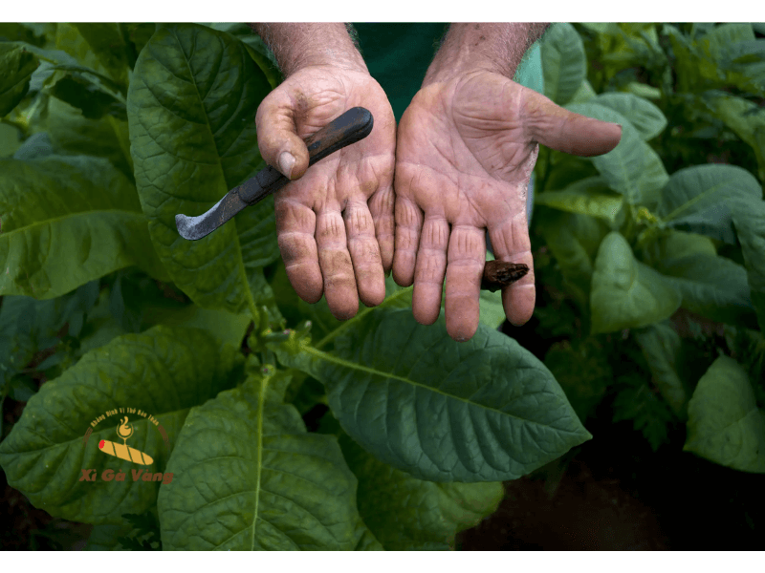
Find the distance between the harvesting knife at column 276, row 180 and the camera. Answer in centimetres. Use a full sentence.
Along the camera's viewing axis, the harvesting knife at column 276, row 180 is 53.4 cm out.
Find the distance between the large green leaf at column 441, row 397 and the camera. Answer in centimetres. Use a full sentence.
Along the camera's viewing axis, the large green leaf at column 441, row 397 is 57.4 cm out.
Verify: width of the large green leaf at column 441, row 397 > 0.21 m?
no
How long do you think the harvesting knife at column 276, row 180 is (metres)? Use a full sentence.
The object referred to as the harvesting knife at column 276, row 180 is roughly 0.161 m long.
